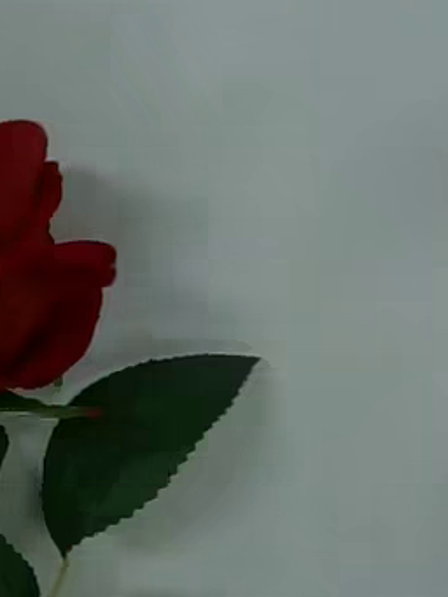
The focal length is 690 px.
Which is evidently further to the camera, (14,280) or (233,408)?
(233,408)

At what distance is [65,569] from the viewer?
199 millimetres

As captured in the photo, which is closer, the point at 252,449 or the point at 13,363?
the point at 13,363

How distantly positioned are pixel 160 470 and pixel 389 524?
0.071m

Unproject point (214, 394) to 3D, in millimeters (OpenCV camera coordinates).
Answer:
(-3, 26, 182)

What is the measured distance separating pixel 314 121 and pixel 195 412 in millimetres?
82

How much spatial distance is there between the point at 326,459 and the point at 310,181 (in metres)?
0.077

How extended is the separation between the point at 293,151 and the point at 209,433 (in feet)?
0.263

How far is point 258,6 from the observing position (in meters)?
0.184

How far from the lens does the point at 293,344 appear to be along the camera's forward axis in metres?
0.192

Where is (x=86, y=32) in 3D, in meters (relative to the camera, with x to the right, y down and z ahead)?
(-0.036, -0.069, 0.185)

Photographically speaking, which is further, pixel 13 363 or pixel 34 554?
pixel 34 554

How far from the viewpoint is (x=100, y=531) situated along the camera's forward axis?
0.179 m

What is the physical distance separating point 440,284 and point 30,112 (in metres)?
0.119

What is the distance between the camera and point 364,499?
0.197 metres

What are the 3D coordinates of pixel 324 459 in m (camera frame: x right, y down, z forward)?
(0.029, 0.046, 0.196)

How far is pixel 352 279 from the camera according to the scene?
0.626ft

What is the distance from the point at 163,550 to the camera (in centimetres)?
19.9

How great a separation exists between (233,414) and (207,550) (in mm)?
43

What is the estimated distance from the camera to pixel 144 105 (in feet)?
0.612

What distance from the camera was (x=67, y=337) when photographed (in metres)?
0.149
